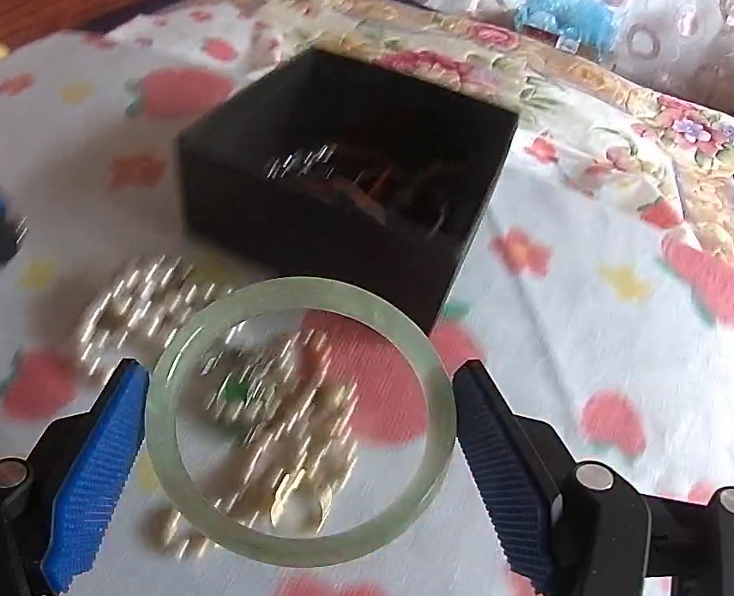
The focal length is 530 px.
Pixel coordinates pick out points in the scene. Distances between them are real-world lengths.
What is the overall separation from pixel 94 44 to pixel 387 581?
45.3 centimetres

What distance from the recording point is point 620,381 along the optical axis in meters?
0.228

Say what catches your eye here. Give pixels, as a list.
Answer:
- pale green jade bangle [296,542]

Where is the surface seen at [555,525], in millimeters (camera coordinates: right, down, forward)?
(30, 36, 74)

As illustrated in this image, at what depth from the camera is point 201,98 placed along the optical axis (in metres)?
0.333

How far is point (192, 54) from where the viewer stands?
85.6 centimetres

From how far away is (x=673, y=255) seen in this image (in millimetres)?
297

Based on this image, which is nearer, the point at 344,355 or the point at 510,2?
the point at 344,355

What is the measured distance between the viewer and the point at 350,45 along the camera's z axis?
109.4cm

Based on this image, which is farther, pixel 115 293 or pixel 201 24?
pixel 201 24

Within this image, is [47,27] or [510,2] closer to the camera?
[47,27]

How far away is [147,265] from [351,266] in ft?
0.310

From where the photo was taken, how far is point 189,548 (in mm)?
153

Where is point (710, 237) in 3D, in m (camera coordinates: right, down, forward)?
(0.636, -0.089, 0.818)

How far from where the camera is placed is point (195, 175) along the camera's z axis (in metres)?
0.213

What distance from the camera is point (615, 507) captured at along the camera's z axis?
0.236 ft

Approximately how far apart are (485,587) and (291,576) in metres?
0.066

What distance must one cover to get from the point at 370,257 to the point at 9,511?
15.9cm
